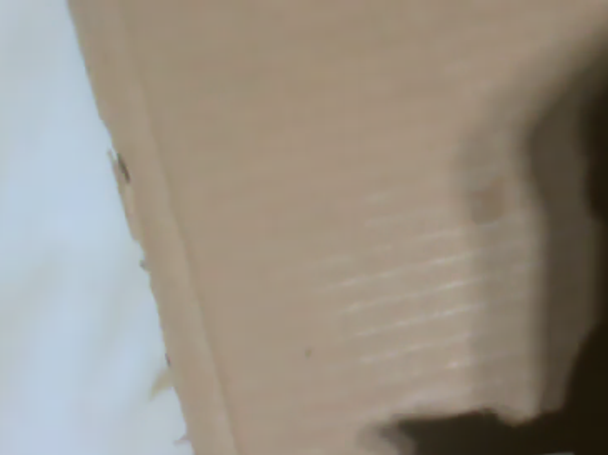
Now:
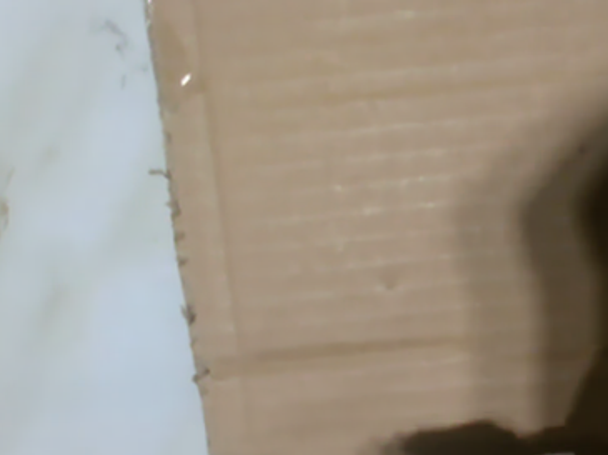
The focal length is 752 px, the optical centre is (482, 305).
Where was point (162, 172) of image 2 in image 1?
out of view
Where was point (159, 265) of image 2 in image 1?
out of view
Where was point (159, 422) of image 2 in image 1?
out of view
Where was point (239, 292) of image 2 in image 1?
out of view
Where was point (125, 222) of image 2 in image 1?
out of view
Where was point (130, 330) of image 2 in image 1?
out of view
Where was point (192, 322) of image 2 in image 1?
out of view
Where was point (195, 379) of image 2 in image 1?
out of view
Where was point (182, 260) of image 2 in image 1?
out of view
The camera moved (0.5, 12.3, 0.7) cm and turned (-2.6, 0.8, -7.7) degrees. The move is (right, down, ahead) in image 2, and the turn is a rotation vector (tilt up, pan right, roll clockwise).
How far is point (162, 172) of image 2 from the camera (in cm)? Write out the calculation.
Match in image 1: out of view, so can't triangulate
Depth by eye ≈ 23.0 cm
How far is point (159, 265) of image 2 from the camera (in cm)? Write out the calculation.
Match in image 1: out of view, so can't triangulate
Depth by eye ≈ 23.3 cm
